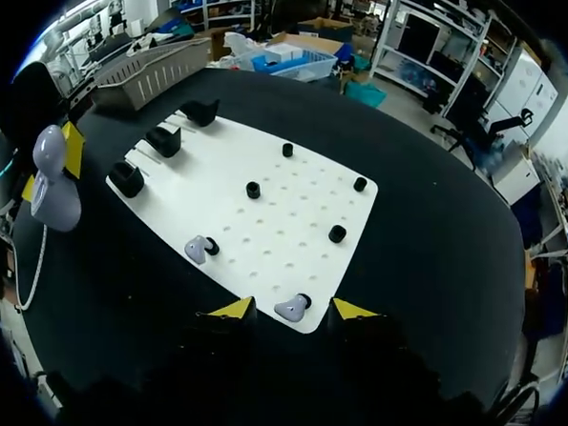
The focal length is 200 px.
range delta the spot at (272, 104) minus the spot at (153, 344)	15.4 centimetres
the spot at (171, 228) range from camera	16.1 centimetres
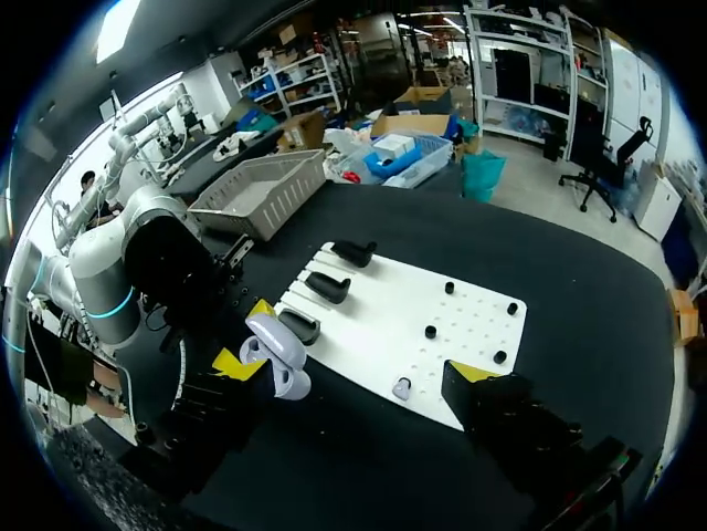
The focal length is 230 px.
range delta the spot at (214, 118) minus the spot at (347, 305)	277.2 centimetres
the spot at (355, 364) range from camera	23.6 centimetres
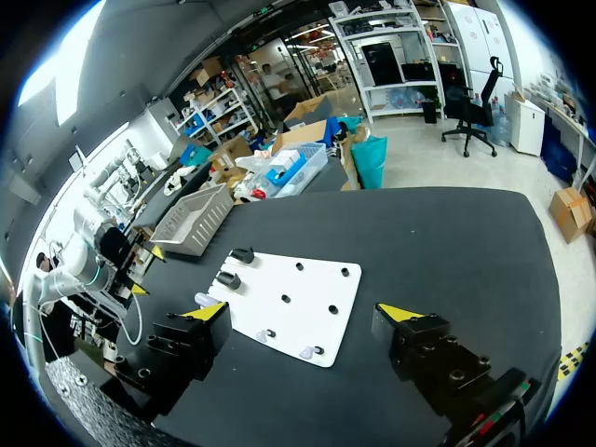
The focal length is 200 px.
range delta the spot at (215, 153) minus the spot at (411, 145)	87.7 centimetres
the spot at (299, 96) range from camera	366.1 centimetres
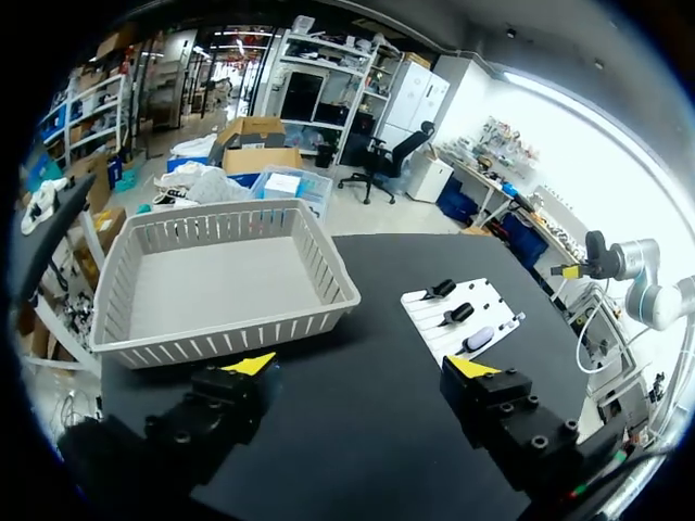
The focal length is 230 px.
range delta the spot at (506, 274) minus the spot at (349, 299)	36.1 centimetres
the spot at (521, 389) range from camera	6.1 centimetres
